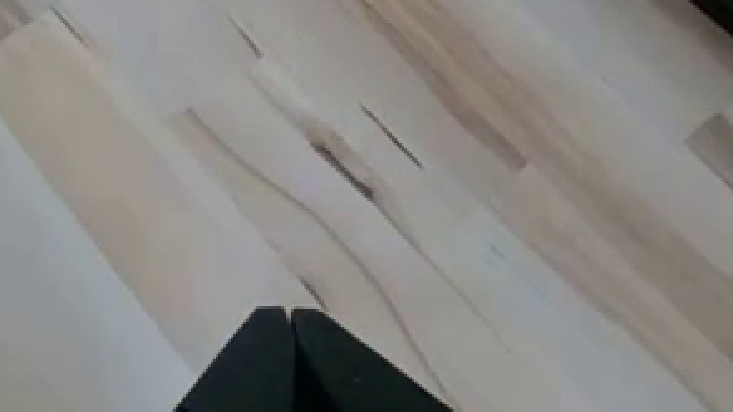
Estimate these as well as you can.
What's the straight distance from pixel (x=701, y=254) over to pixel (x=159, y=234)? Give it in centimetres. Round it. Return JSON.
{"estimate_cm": 17}
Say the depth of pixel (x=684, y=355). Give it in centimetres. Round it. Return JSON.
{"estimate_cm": 26}
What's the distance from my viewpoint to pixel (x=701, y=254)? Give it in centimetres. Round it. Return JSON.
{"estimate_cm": 28}
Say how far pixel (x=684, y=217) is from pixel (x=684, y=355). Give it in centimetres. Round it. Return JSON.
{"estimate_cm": 5}
